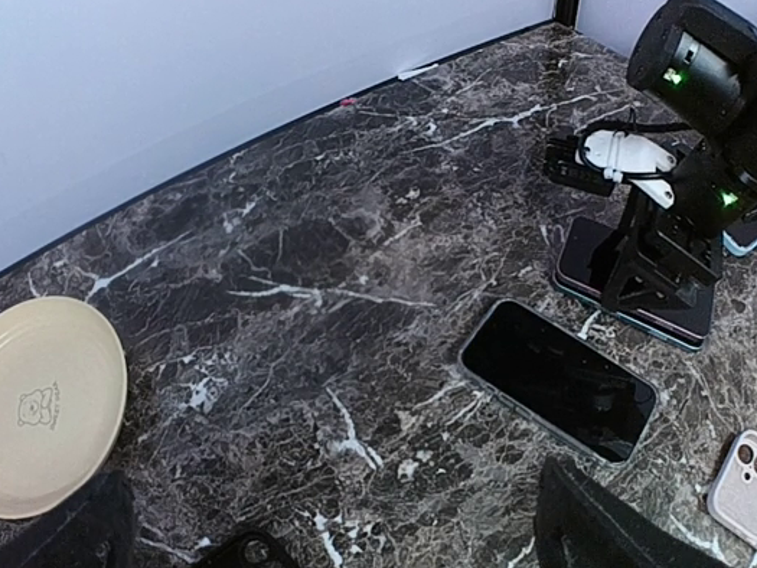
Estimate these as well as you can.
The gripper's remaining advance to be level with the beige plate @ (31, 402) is 20.2 cm.
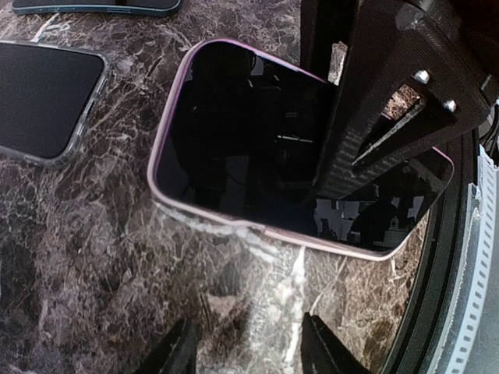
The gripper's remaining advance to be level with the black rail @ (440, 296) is 5.3 cm.
